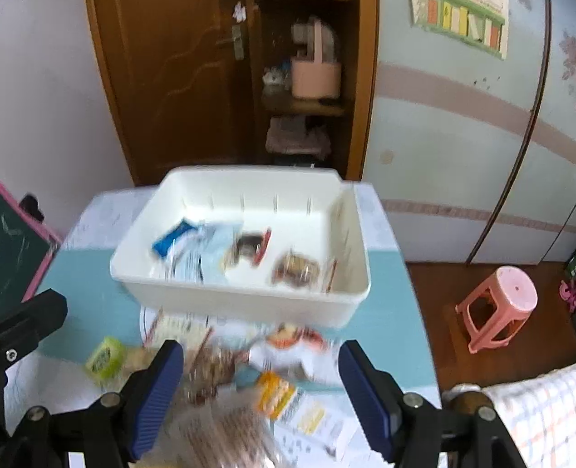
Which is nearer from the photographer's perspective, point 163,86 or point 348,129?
point 348,129

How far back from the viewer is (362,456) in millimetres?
218

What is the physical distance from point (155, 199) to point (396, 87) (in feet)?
2.568

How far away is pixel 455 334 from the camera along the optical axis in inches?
40.02

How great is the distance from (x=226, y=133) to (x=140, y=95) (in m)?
0.571

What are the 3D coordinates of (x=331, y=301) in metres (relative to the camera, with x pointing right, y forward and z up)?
(0.046, 0.279, -0.069)

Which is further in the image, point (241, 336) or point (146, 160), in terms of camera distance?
point (146, 160)

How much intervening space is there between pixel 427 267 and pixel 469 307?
0.309m

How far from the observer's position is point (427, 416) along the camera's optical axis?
0.062 metres

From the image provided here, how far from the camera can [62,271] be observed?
39.8 centimetres

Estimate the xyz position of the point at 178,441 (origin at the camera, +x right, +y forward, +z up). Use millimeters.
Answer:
(-105, 200, -202)

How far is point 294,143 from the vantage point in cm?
118.6

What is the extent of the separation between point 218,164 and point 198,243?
1369 millimetres

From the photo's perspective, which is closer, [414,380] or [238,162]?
[414,380]

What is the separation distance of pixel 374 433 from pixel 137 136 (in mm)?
1816

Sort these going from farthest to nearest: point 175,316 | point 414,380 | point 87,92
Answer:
point 87,92, point 175,316, point 414,380

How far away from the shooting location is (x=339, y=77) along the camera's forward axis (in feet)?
2.884

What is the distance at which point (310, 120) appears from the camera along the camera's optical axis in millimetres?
1332

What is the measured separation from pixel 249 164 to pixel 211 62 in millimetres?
663

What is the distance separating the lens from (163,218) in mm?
433

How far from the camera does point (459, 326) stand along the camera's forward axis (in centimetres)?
104.5

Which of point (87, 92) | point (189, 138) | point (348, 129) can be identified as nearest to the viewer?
point (348, 129)

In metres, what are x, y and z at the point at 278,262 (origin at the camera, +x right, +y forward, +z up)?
(-0.014, 0.418, -0.042)
